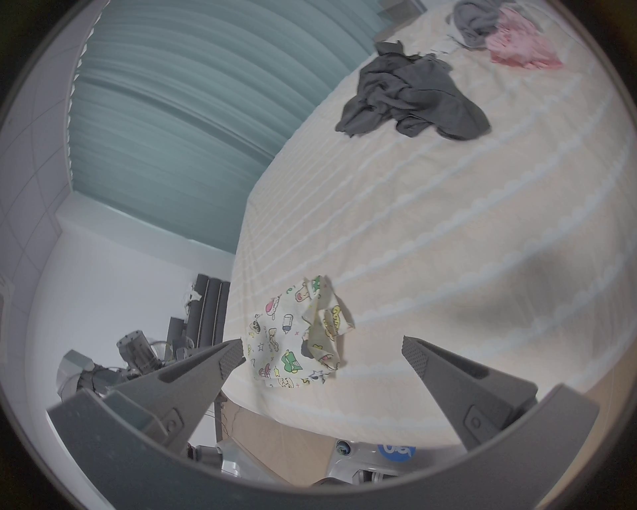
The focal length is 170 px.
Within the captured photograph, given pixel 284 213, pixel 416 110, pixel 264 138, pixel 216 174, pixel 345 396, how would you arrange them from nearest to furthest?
pixel 345 396 → pixel 416 110 → pixel 284 213 → pixel 264 138 → pixel 216 174

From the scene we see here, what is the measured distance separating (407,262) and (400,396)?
0.182 metres

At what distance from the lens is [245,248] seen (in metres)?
0.892

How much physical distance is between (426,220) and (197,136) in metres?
1.806

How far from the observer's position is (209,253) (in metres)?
2.258

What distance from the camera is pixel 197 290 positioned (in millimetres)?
1904

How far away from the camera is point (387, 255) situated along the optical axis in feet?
0.846

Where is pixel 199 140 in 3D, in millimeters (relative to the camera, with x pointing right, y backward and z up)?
(-1057, -1156, 1017)

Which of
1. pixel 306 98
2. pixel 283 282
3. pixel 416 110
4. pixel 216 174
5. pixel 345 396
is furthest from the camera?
pixel 216 174

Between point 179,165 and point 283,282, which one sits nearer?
point 283,282

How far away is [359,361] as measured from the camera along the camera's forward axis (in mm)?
228

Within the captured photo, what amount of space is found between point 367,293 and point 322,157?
0.501m

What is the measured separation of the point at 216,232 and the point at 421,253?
2481 mm

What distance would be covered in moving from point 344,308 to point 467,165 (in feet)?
0.992

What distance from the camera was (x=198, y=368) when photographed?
0.172 feet

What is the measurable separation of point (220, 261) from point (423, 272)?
265.8 cm

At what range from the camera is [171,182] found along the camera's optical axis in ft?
4.580

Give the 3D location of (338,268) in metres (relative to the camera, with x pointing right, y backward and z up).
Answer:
(0.039, -0.329, -0.025)

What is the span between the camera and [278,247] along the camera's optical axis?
56.7cm

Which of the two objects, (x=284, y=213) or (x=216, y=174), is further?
(x=216, y=174)

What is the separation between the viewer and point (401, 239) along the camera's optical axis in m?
0.246

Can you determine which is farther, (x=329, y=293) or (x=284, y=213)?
(x=284, y=213)

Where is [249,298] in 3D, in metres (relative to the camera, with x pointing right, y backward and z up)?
(-0.258, -0.616, -0.163)
